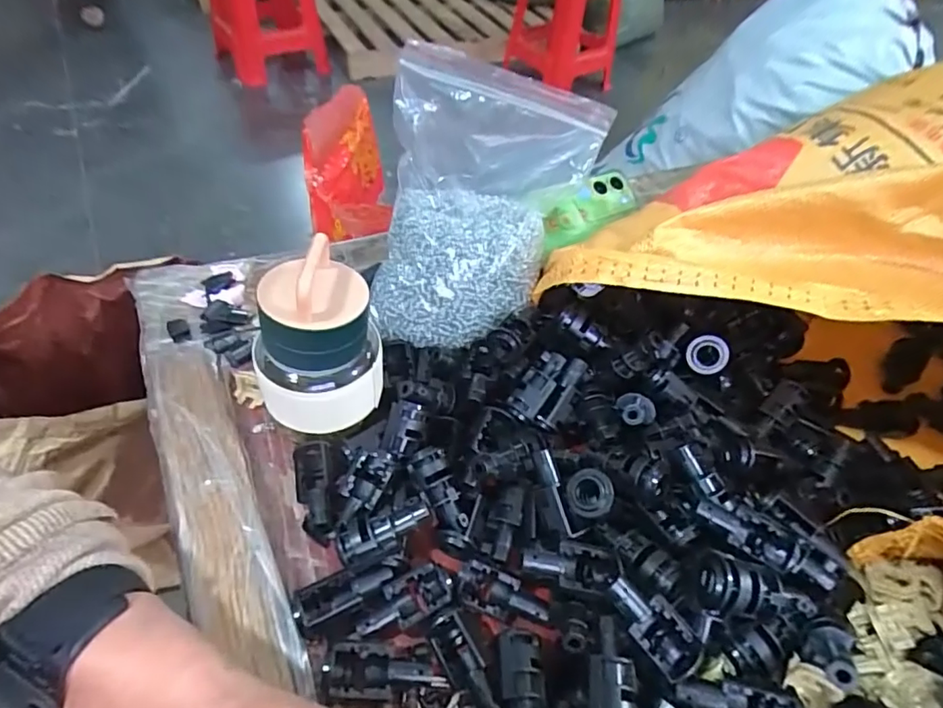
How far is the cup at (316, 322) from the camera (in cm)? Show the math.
Edge pixels: (312, 239), (358, 424)
True span: about 11.5 cm
Span in pixels = sqrt((358 - 312)^2 + (424 - 239)^2) = 191 px
Focal length: about 530 px
Distance = focal length * true span / span in pixels = 530 * 11.5 / 191 = 31.9 cm
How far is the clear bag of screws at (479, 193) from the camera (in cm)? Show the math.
Edge pixels: (513, 73), (414, 345)
True span: about 20.8 cm
Span in pixels = sqrt((513 - 414)^2 + (345 - 73)^2) = 289 px
Distance = focal length * true span / span in pixels = 530 * 20.8 / 289 = 38.1 cm
